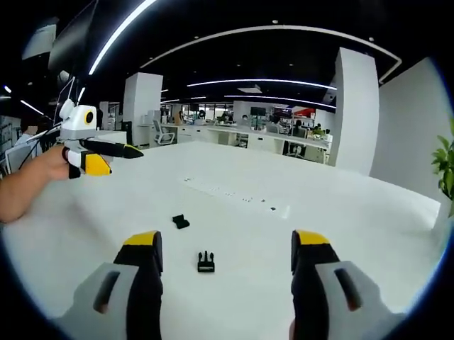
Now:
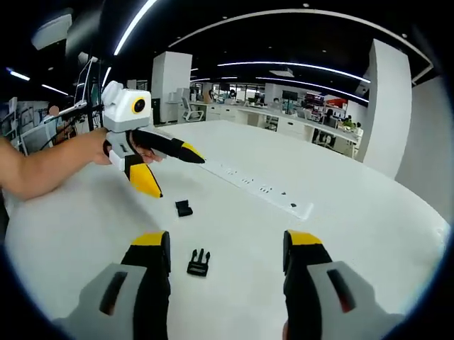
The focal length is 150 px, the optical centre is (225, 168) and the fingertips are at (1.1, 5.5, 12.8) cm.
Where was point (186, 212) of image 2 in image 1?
[183, 224]
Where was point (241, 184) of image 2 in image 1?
[225, 197]
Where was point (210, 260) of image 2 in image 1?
[214, 258]
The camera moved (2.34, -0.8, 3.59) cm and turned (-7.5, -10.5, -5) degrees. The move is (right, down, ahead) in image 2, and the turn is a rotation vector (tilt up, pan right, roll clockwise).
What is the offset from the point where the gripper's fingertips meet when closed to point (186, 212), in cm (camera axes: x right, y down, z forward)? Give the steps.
In image 1: (183, 224)
Lens distortion: too large to triangulate
Depth ≈ 19.3 cm
Right of the camera ≈ -5.4 cm
Down from the camera ≈ 5.9 cm
Offset = (right, down, depth) − fingertips = (-5.4, 5.9, 19.3) − (1.1, 5.5, 12.8) = (-6.5, 0.4, 6.5) cm
Would the fingertips close on that exact spot? no
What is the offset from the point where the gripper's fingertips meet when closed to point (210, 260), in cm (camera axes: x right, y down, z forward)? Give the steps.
In image 1: (214, 258)
Lens distortion: large, but it mostly cancels out here
With the camera's turn undone = (214, 258) rotated by (7.5, 10.5, 5) degrees = (235, 233)
Parallax in y = 233 − 260 = -27 px
Pixels from centre = 233 − 168 = 65 px
Depth = (focal length × move down − pixels from centre × move ahead) ÷ parallax = (150 × (-0.8) − 65 × 3.59) ÷ (-27) = (-120 − 233.35) ÷ (-27) = -353.35 ÷ (-27) = 13.1 cm
Right of the camera ≈ -1.5 cm
Down from the camera ≈ 9.3 cm
Offset = (right, down, depth) − fingertips = (-1.5, 9.3, 13.1) − (1.1, 5.5, 12.8) = (-2.6, 3.8, 0.3) cm
Would the fingertips close on that exact spot? no
